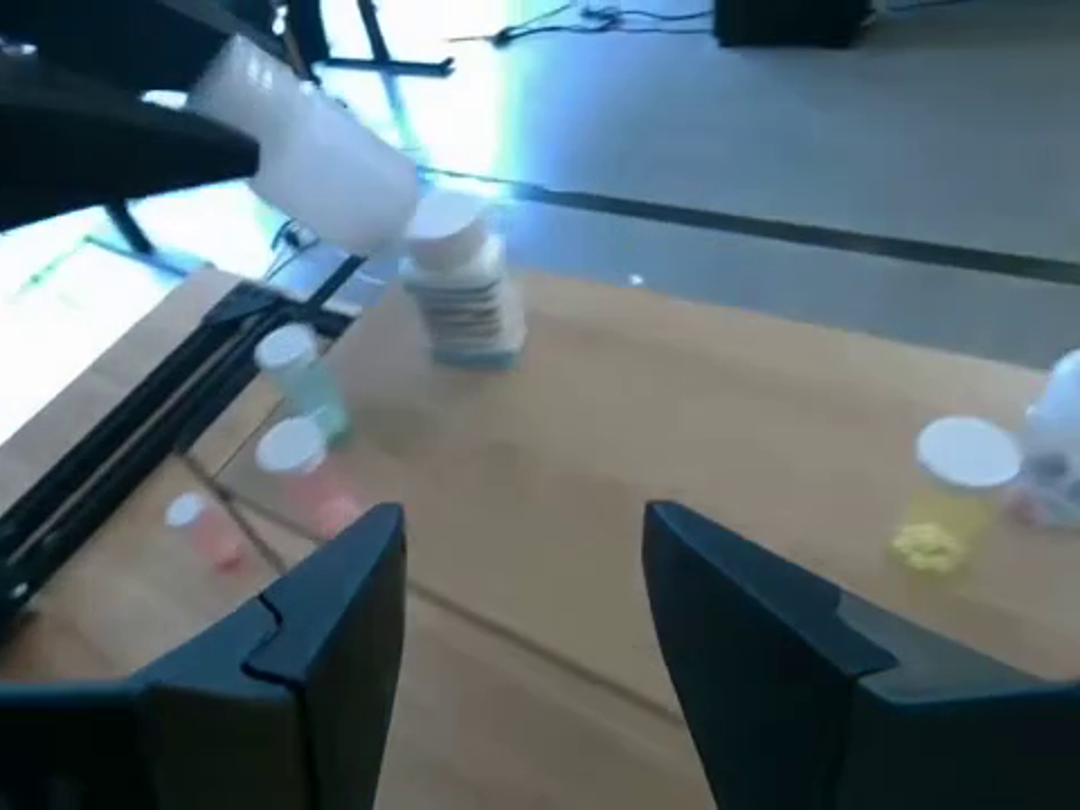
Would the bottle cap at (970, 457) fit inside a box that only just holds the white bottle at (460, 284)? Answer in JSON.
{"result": "yes"}
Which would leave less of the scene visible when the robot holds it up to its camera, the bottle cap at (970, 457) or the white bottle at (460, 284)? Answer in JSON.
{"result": "the white bottle"}
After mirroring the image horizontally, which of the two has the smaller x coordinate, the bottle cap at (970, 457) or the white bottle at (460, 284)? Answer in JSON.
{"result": "the bottle cap"}
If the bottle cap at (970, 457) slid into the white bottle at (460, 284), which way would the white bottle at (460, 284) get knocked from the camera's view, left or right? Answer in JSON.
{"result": "left"}
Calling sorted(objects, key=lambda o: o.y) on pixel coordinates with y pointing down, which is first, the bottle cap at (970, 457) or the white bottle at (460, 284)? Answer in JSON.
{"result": "the white bottle"}
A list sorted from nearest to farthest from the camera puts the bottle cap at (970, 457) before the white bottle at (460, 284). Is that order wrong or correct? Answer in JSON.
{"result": "correct"}
